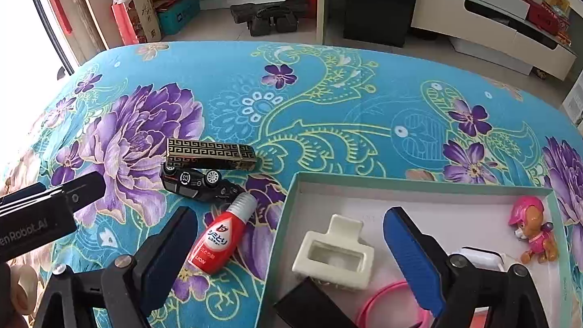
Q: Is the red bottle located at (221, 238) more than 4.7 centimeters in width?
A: No.
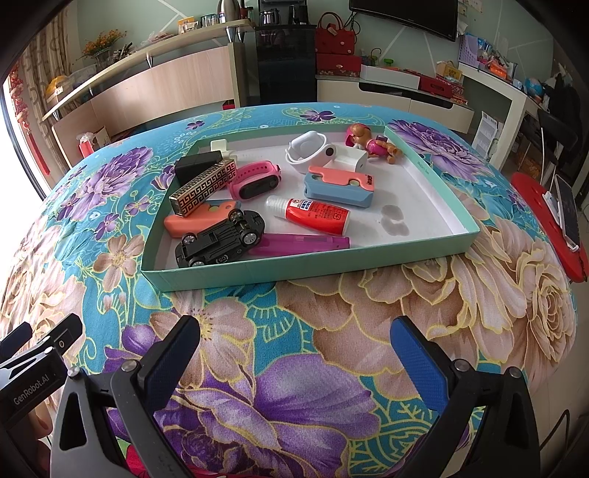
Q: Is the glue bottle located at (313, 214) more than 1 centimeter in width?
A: Yes.
